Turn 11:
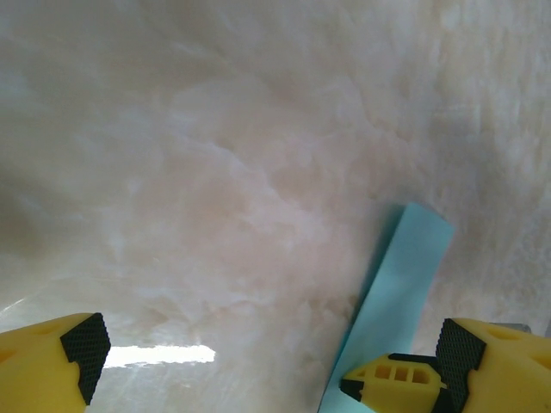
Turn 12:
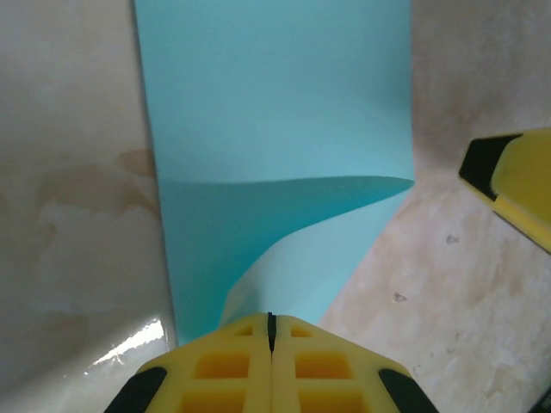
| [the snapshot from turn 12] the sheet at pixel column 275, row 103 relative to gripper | 0.1 centimetres right / 5.3 centimetres up / 5.2 centimetres forward |
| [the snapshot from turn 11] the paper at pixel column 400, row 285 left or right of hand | right |
